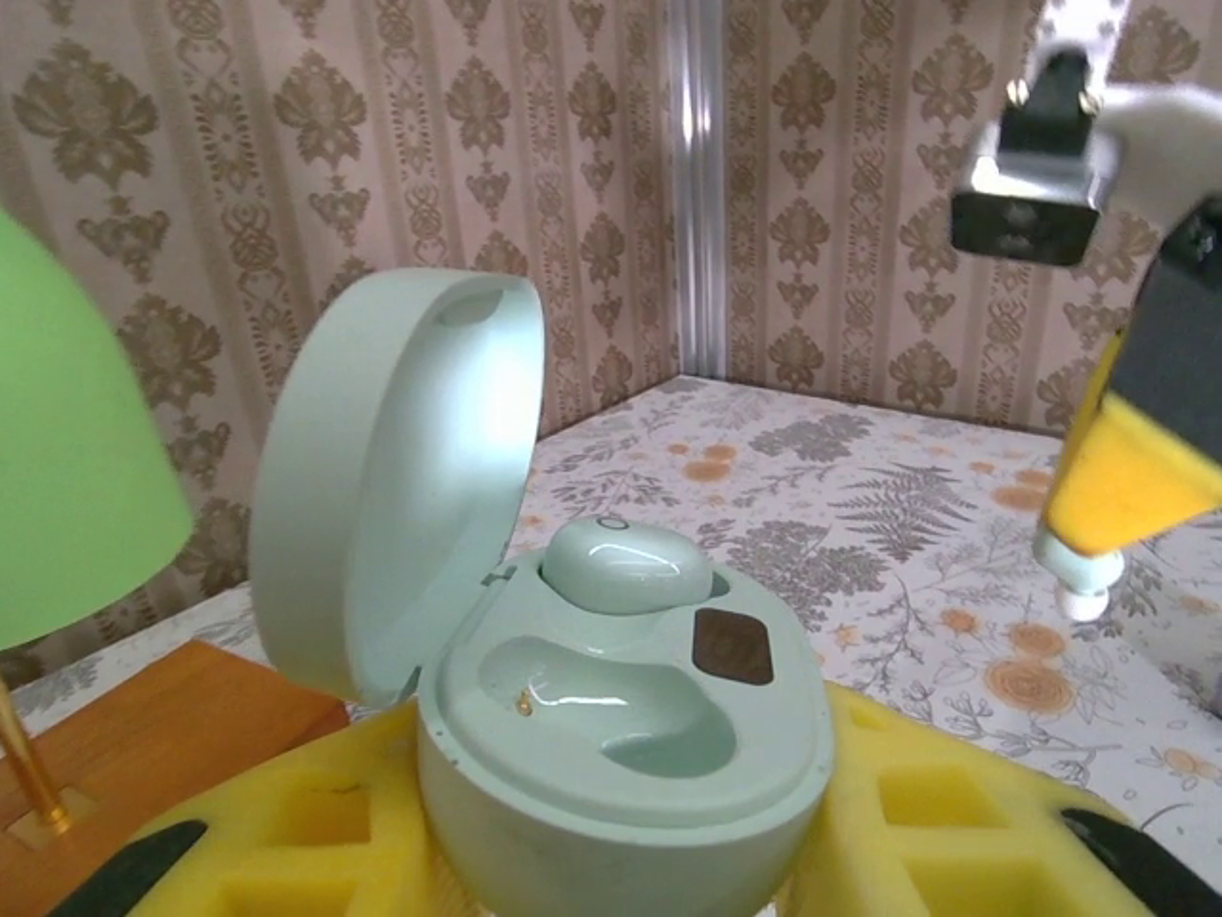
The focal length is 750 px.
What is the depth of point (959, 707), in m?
0.358
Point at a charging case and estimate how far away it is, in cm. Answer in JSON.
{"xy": [634, 797], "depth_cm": 5.5}
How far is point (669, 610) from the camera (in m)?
0.085
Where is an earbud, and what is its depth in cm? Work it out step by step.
Position in the image: (608, 564)
Endpoints: (544, 553), (712, 586)
Span in pixels = √((712 − 544)² + (586 − 553)²) = 171 px
True span ≈ 2.1 cm
Depth = focal length × true span / span in pixels = 750 × 2.1 / 171 = 9.2 cm
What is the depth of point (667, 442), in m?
0.689
